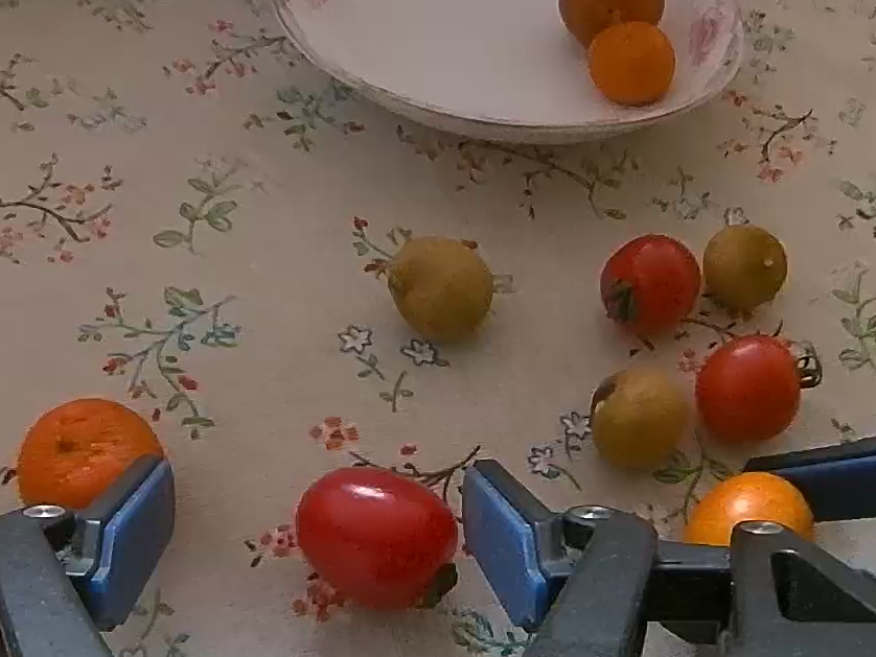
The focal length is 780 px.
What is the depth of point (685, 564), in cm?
9.4
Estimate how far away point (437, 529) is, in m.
0.15
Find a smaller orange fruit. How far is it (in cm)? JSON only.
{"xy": [77, 445], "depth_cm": 16.6}
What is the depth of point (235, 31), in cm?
32.0
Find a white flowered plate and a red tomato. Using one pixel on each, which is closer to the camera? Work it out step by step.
White flowered plate: at (427, 1), depth ≈ 31.2 cm
Red tomato: at (374, 530), depth ≈ 14.9 cm
Depths: 14.9 < 31.2
Closer: red tomato
